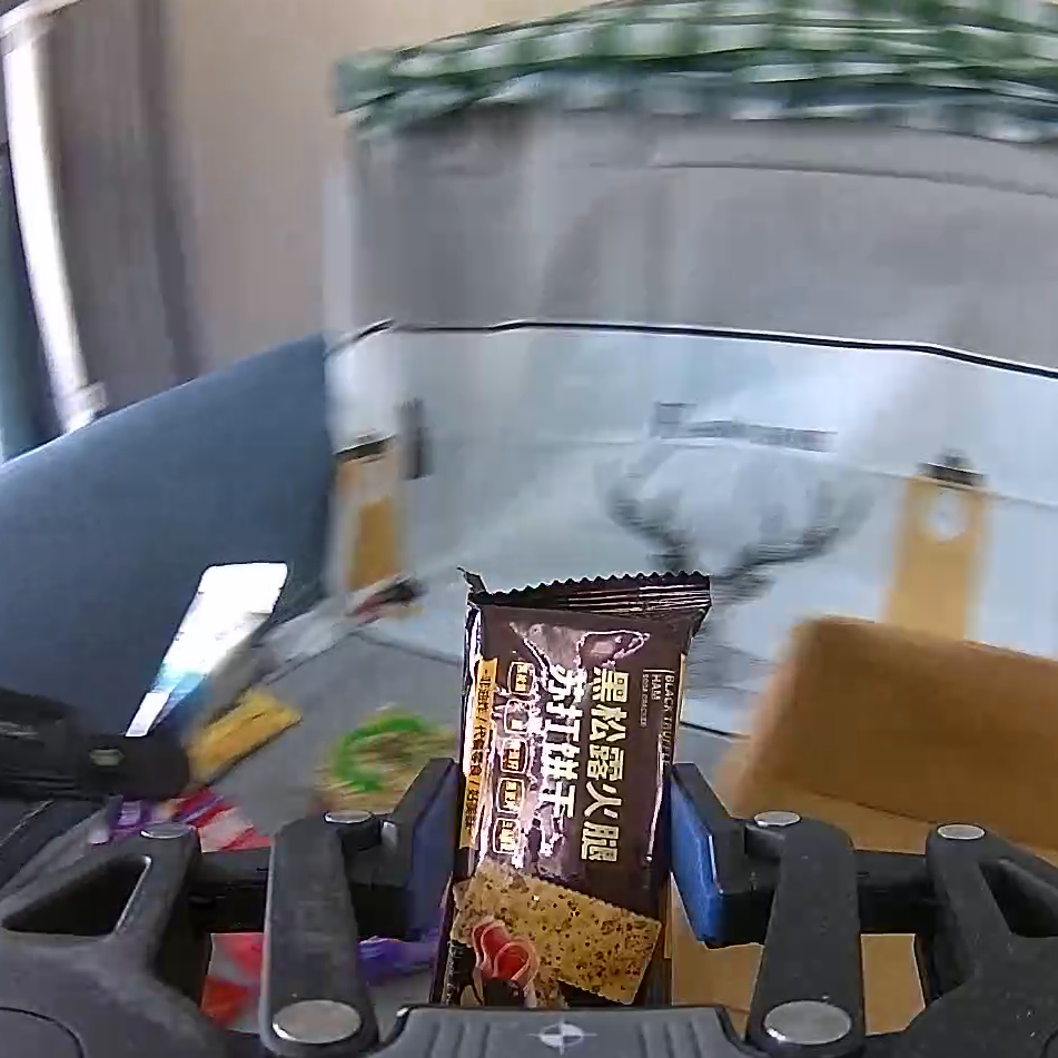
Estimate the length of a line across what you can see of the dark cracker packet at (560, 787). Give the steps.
Physical span ≈ 3.1 cm
Edge pixels: (464, 780), (662, 796)
Span in the image = √((662 - 464)² + (796 - 780)²) = 199 px
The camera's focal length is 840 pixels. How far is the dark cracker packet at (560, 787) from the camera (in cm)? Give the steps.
Distance from the camera = focal length × physical span / span in the image = 840 × 3.1 / 199 = 13.1 cm
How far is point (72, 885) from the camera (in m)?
0.07
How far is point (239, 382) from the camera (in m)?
0.59
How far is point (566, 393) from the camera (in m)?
0.61
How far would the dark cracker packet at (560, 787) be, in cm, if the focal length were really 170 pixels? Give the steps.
Distance from the camera = focal length × physical span / span in the image = 170 × 3.1 / 199 = 2.6 cm
